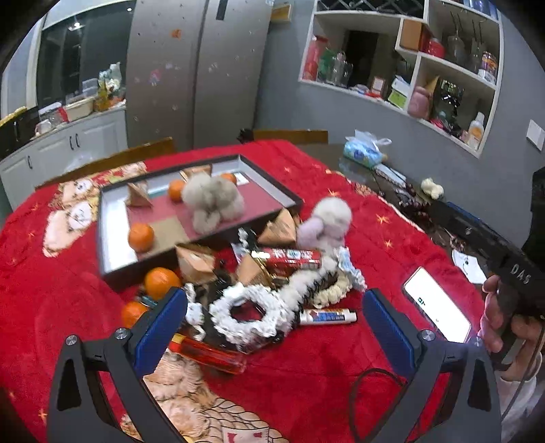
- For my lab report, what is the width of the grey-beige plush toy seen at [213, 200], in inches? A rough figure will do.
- ~3 in
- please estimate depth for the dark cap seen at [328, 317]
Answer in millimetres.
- ~217 mm
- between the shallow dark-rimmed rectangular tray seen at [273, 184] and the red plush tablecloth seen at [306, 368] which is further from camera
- The shallow dark-rimmed rectangular tray
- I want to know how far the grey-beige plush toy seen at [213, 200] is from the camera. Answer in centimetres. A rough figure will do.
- ~29 cm
